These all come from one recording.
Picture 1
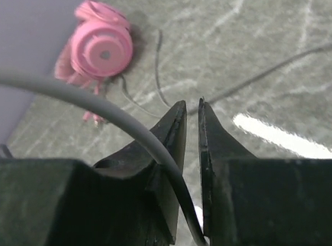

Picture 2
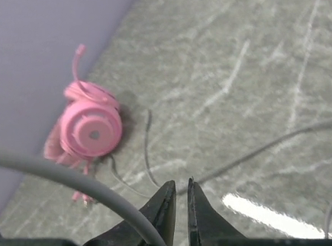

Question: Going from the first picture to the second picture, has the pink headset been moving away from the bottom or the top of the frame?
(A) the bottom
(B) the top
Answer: B

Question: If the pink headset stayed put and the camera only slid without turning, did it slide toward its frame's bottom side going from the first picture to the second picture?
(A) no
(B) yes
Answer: A

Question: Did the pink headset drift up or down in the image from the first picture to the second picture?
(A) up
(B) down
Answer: B

